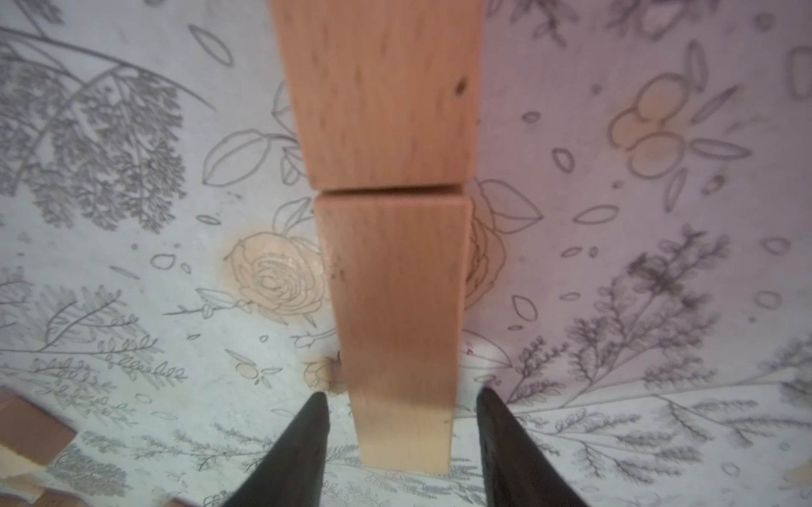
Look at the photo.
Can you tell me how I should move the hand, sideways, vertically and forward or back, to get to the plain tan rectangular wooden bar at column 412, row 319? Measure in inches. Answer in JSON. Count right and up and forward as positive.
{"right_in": 0.1, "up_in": 1.8, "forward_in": -0.5}
